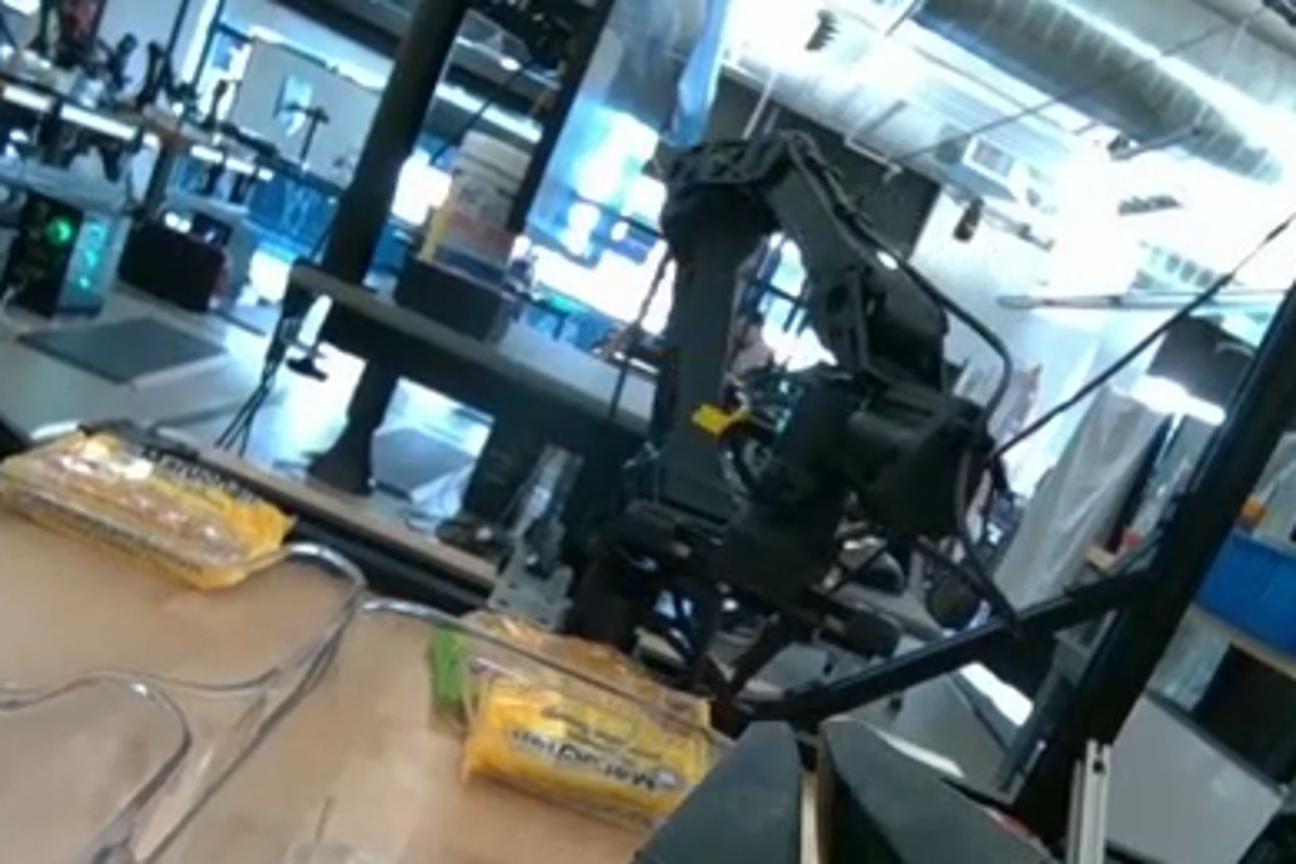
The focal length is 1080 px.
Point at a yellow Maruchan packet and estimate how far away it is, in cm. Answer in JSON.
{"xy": [164, 513], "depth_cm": 62.3}
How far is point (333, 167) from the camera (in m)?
4.498
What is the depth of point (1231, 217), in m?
4.669
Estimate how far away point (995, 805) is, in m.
0.819
